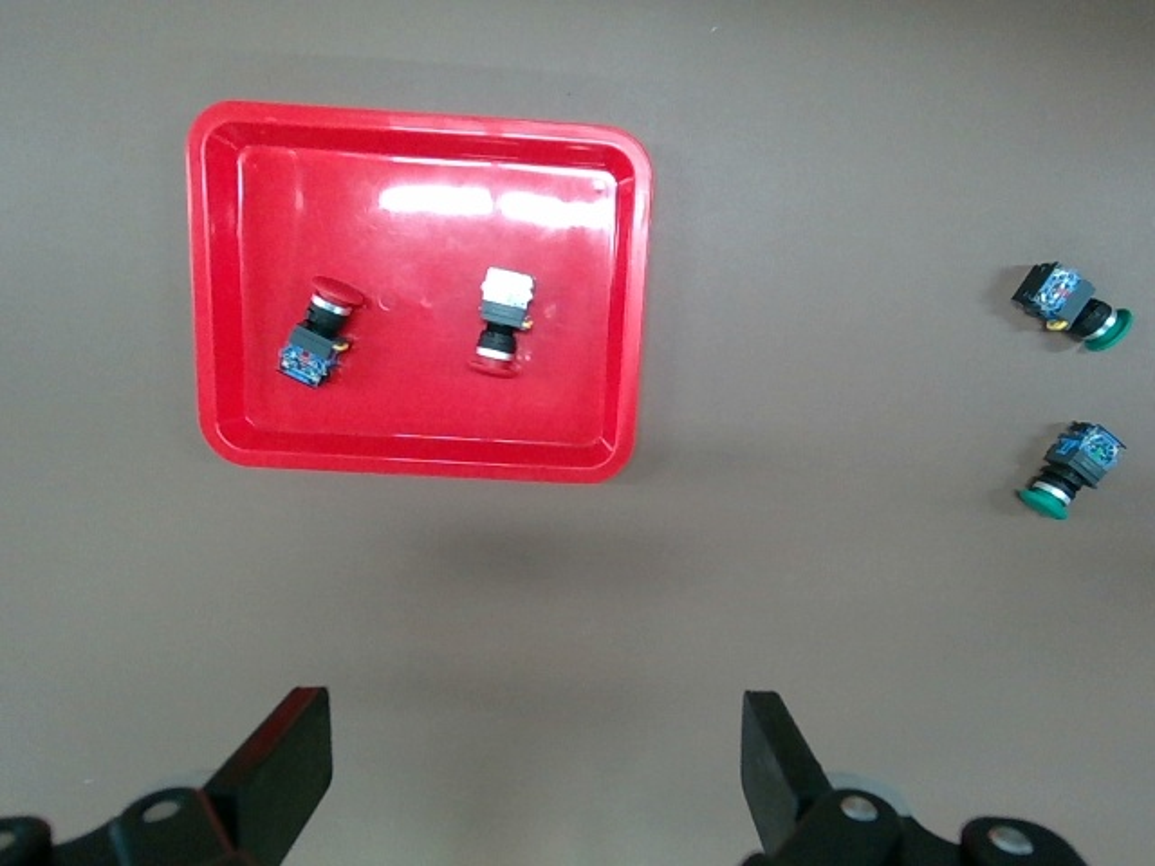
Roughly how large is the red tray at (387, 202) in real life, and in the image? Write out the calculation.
True size ≈ 32.9 cm
Edges: (194, 280), (641, 307)
Size in pixels = √((641 − 194)² + (307 − 280)²) = 448 px
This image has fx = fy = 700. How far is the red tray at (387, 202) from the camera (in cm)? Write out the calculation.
Distance from the camera = focal length × true size ÷ size in pixels = 700 × 32.9 ÷ 448 = 51.4 cm
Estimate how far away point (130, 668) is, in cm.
59.7
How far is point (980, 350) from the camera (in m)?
0.565
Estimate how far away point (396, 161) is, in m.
0.523
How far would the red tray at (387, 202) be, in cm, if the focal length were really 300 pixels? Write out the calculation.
Distance from the camera = focal length × true size ÷ size in pixels = 300 × 32.9 ÷ 448 = 22.0 cm
